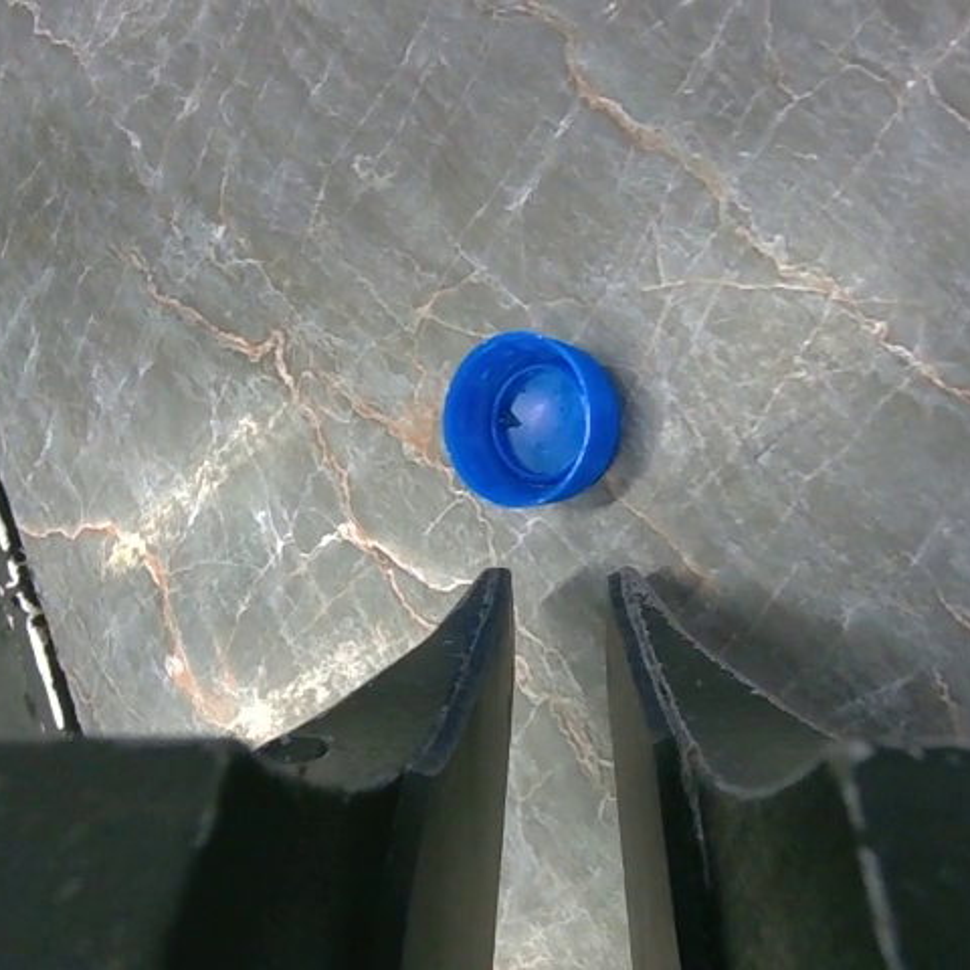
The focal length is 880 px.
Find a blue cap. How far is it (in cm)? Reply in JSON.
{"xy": [528, 403], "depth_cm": 16.1}
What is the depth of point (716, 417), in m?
0.146
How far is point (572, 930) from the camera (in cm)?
15.7
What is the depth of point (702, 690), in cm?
9.1
